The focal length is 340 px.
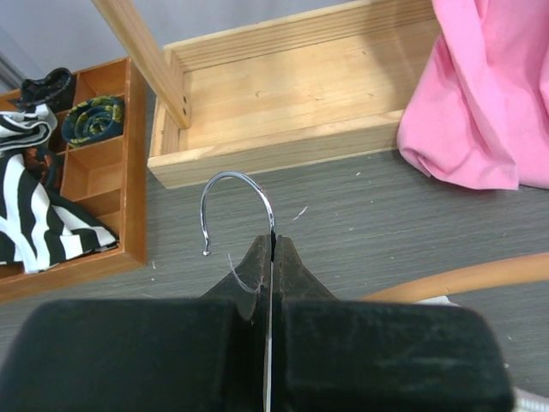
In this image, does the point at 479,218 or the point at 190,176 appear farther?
the point at 190,176

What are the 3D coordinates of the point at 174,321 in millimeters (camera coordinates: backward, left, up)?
(-34, 10, -12)

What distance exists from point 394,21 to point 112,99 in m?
0.43

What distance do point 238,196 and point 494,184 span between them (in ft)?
0.93

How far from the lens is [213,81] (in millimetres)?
530

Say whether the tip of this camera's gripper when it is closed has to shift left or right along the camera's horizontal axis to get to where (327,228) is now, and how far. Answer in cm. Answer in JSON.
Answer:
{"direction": "right", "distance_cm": 6.2}

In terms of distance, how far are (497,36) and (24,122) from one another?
1.896 ft

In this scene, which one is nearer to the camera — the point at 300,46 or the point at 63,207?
the point at 63,207

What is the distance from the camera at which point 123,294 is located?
0.39 meters

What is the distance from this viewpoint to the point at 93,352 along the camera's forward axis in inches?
1.26

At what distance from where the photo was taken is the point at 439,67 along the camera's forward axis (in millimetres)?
376

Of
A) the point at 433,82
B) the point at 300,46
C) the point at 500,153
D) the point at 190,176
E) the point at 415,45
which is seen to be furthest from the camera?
the point at 300,46

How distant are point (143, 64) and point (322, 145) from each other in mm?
227

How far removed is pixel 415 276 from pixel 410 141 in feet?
0.48

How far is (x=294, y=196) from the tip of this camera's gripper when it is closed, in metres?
0.27

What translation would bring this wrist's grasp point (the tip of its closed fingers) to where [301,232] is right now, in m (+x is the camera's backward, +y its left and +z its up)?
(-0.239, -0.033, -0.011)

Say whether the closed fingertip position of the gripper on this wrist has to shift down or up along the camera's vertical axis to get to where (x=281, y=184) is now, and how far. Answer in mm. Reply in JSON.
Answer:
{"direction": "up", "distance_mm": 46}

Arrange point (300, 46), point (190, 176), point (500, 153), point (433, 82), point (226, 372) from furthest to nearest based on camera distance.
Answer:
point (300, 46) > point (190, 176) > point (433, 82) > point (500, 153) > point (226, 372)

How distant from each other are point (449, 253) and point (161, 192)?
14.03 inches

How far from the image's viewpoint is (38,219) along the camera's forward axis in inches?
14.70

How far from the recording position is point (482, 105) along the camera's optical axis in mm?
346

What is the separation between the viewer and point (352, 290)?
0.35m

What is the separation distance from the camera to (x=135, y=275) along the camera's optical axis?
40.1 centimetres

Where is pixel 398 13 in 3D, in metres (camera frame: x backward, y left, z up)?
(-0.493, -0.184, 0.288)

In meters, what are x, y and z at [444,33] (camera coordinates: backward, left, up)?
(-0.360, -0.184, 0.188)

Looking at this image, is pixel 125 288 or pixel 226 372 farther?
pixel 125 288

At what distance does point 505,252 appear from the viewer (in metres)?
0.34
